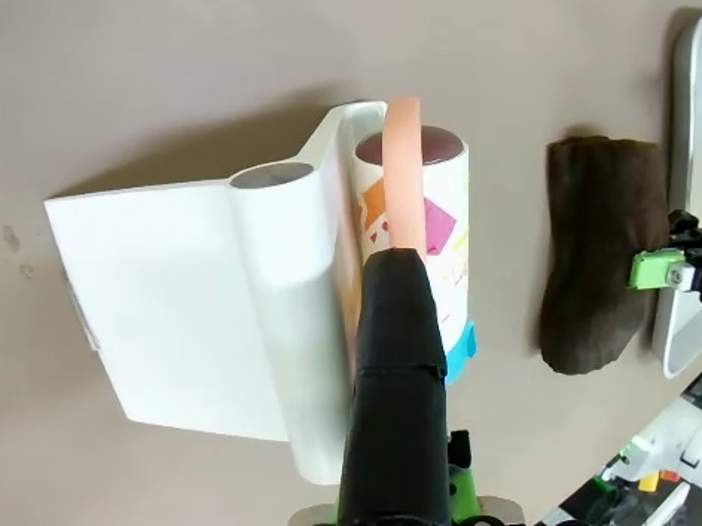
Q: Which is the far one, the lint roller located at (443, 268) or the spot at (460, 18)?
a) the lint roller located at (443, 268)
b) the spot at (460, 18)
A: b
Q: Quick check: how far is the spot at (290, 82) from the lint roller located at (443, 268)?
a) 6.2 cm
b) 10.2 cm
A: b
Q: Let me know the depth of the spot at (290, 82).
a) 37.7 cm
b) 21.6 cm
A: b
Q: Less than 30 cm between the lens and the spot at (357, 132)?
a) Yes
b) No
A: a
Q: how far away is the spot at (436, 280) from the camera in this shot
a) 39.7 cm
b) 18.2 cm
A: b
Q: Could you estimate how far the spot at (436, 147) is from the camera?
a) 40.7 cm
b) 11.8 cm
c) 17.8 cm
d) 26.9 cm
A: c
